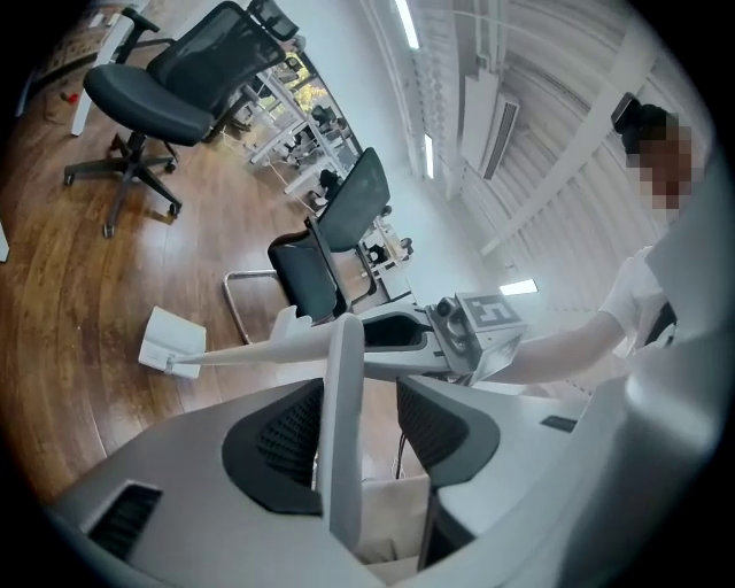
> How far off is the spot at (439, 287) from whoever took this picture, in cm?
408.4 centimeters
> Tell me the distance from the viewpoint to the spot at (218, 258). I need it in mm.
816 millimeters
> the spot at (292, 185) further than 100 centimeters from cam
yes
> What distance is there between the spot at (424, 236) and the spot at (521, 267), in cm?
239.0 centimeters
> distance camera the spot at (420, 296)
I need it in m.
4.218 meters
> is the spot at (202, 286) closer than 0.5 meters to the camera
no
